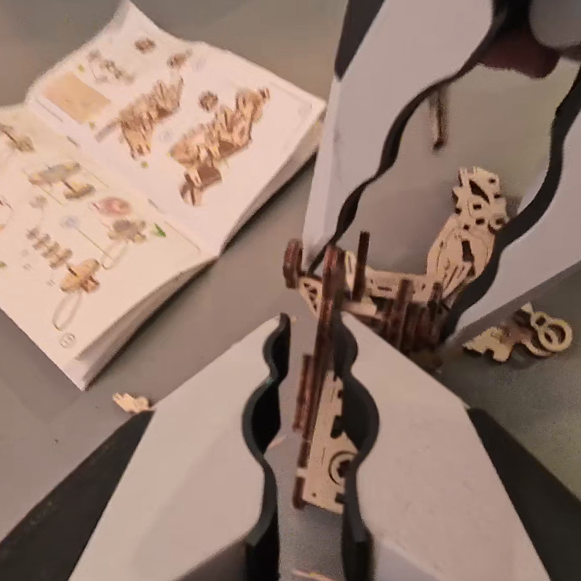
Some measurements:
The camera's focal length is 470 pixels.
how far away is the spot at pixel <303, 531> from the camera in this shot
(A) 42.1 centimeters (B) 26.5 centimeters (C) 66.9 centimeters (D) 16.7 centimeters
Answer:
D
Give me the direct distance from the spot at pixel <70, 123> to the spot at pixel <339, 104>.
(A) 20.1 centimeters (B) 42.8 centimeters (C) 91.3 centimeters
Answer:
A
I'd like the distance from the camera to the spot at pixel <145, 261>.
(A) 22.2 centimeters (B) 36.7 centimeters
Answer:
A
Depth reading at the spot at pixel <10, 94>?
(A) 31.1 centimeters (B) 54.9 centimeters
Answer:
A
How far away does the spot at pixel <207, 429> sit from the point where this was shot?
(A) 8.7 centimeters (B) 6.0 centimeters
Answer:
A
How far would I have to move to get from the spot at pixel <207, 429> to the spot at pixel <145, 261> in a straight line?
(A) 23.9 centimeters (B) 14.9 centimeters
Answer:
B
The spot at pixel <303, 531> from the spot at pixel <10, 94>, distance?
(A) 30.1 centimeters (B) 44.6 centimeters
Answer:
A
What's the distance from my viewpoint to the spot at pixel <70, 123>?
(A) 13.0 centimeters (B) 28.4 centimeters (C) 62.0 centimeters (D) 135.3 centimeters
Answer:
B
